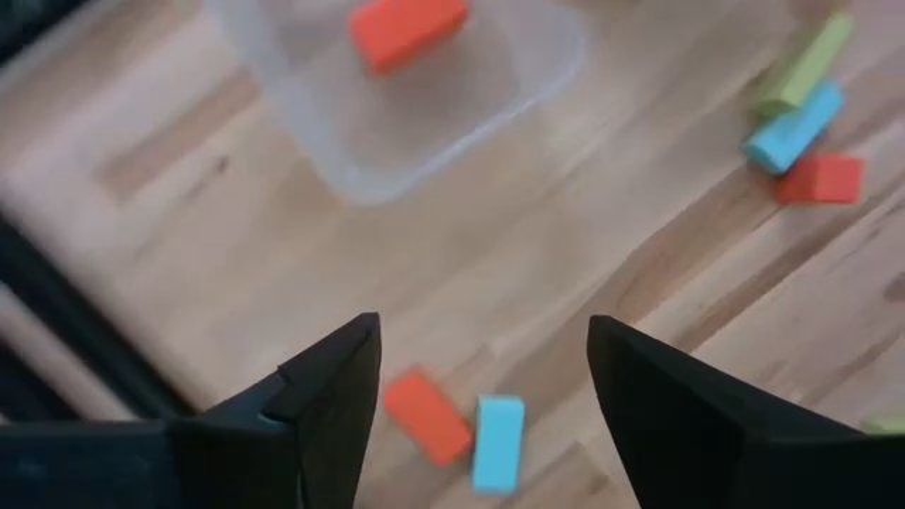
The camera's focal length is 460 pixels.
Q: If a divider is placed between the red-orange rectangular block located at (398, 27) and the light blue block located at (784, 136), on which side of it in the image does the red-orange rectangular block located at (398, 27) end up, left or right?
(A) right
(B) left
A: (B) left
Q: If this photo were flipped upside down, would the red-orange rectangular block located at (398, 27) appear below the light blue block located at (784, 136)?
(A) no
(B) yes
A: (B) yes
Q: In image pixels, stepping by dx = x of the yellow-green bar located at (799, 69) minus x of the red-orange rectangular block located at (398, 27) moves you which way, left or right?
(A) left
(B) right
A: (B) right
Q: Turning the camera which way, right or left, would succeed in moving the yellow-green bar toward the centre of the frame?
(A) left
(B) right
A: (B) right
